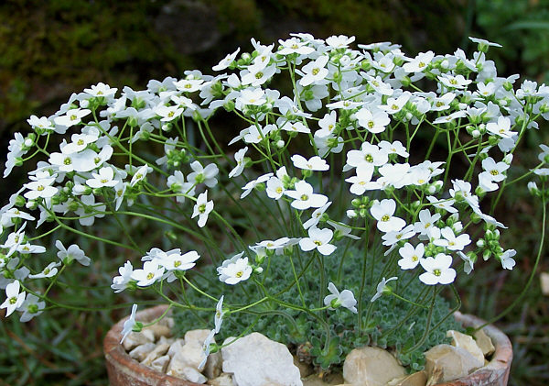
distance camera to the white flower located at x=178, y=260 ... 378 mm
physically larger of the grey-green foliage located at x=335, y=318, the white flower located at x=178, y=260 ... The grey-green foliage
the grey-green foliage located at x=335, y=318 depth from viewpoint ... 431 mm
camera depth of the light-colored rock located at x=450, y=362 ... 415 mm
